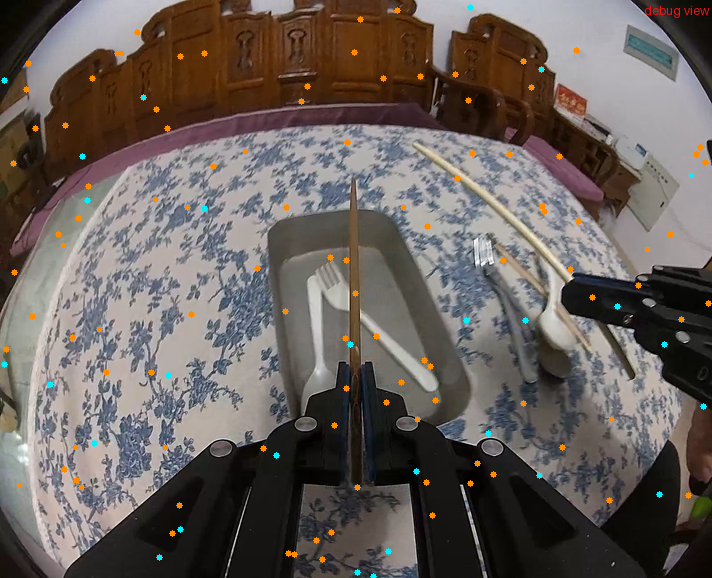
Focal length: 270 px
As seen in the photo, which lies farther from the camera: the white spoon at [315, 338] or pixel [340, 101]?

pixel [340, 101]

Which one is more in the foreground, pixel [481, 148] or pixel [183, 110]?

pixel [481, 148]

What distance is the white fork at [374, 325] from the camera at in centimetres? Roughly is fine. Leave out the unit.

24

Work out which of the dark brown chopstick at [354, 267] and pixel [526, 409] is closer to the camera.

dark brown chopstick at [354, 267]

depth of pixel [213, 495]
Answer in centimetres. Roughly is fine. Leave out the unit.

5

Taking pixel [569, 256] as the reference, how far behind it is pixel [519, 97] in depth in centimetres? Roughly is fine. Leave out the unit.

61

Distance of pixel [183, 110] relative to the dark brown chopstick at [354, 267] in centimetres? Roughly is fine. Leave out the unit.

128

